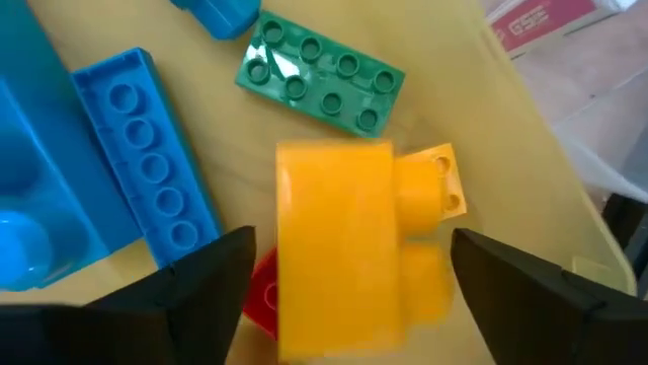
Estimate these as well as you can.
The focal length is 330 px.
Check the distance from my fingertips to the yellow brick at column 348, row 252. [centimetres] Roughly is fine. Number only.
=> 1
